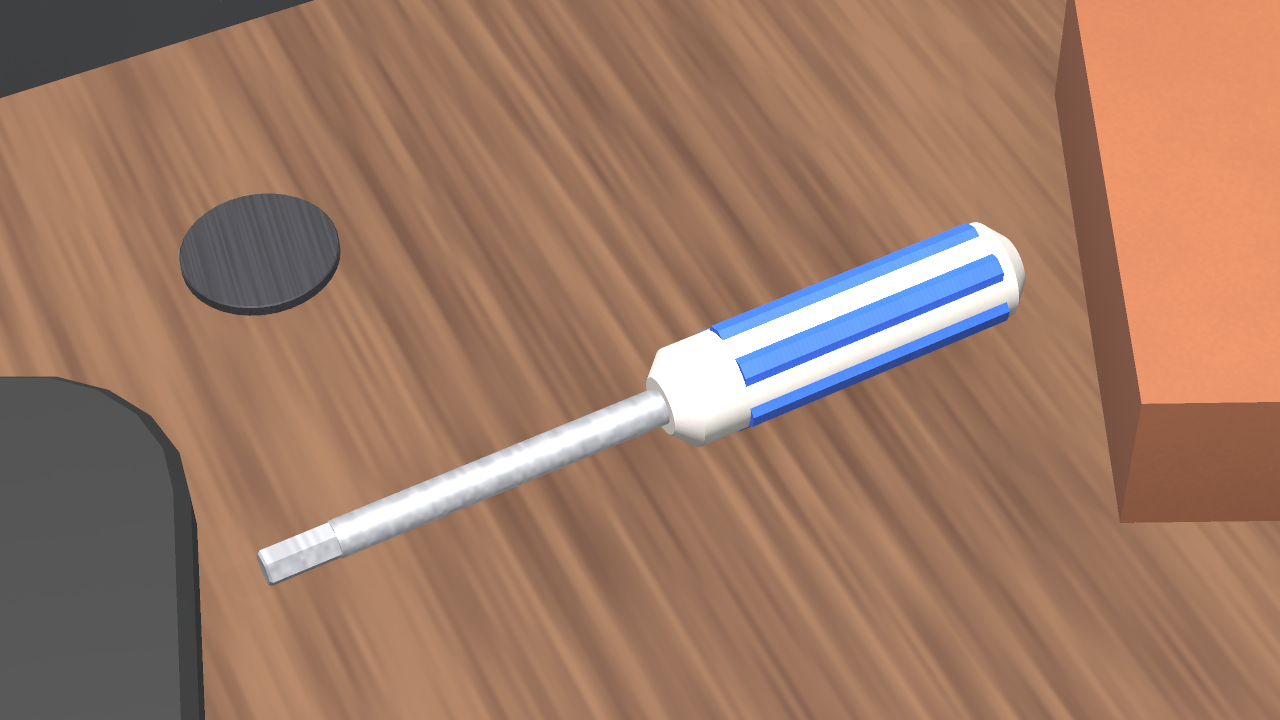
the surface at <1226, 56> depth from viewpoint (centimetres) = 38.0
the screwdriver at <725, 378> camera distance (centimetres) = 35.6
the coin at <260, 254> depth (centimetres) = 38.9
